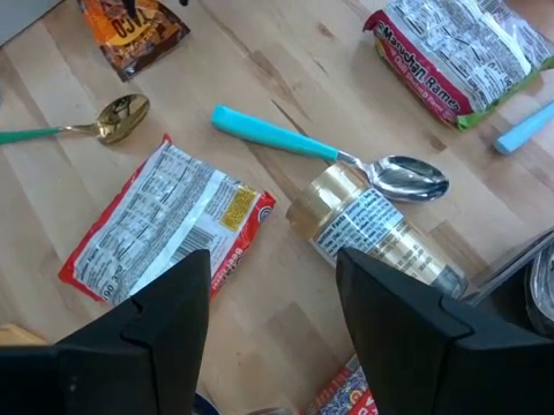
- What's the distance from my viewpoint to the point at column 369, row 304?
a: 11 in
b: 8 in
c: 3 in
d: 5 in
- c
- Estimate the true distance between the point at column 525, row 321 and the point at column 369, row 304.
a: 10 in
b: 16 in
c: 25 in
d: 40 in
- a
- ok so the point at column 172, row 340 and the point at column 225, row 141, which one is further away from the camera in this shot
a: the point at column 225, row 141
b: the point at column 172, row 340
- a
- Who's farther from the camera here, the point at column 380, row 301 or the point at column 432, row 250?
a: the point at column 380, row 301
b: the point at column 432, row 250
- b
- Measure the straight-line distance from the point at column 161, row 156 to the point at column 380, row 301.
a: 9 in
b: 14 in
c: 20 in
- a
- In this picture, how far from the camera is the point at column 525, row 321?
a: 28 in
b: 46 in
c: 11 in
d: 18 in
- c
